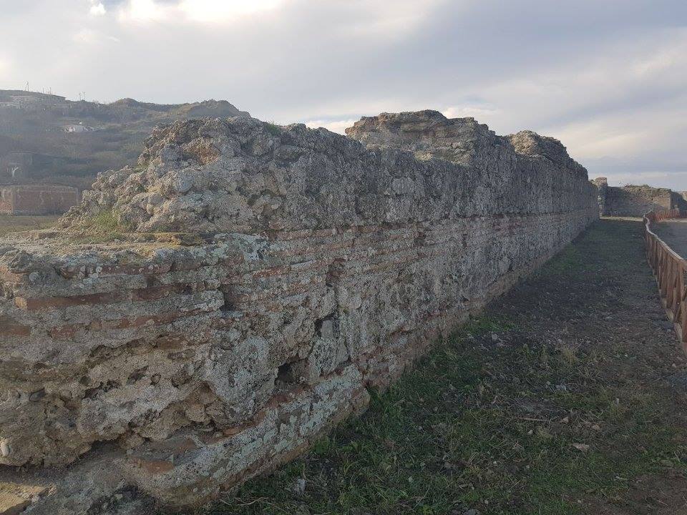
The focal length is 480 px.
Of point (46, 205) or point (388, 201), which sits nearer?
point (388, 201)

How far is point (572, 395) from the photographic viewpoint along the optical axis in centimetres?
455

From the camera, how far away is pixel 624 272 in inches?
409

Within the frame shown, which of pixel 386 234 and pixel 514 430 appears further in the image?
pixel 386 234

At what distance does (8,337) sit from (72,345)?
0.30 m

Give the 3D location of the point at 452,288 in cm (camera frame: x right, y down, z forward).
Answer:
(140, 40, 614)

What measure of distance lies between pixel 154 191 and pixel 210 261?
0.87 m

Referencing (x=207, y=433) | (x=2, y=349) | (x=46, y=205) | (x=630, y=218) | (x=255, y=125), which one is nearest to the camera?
(x=2, y=349)

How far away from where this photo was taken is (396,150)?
16.6ft

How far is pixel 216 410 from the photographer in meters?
2.94

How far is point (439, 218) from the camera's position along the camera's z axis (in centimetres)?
581

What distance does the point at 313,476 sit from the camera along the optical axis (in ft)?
10.5

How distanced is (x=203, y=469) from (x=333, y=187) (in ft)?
7.57

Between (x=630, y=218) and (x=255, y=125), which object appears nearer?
(x=255, y=125)

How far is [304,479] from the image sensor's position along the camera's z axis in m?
3.16

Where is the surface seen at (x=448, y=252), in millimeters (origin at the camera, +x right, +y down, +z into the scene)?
(1317, -67, 6004)

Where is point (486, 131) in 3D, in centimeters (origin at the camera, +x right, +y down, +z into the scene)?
(233, -205, 781)

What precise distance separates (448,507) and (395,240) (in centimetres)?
254

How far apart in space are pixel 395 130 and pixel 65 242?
5.76 metres

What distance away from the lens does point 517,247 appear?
8.98 m

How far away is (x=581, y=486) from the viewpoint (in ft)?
10.8

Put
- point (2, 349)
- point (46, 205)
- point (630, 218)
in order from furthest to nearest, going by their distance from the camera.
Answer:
point (630, 218) → point (46, 205) → point (2, 349)

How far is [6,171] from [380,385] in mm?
18780
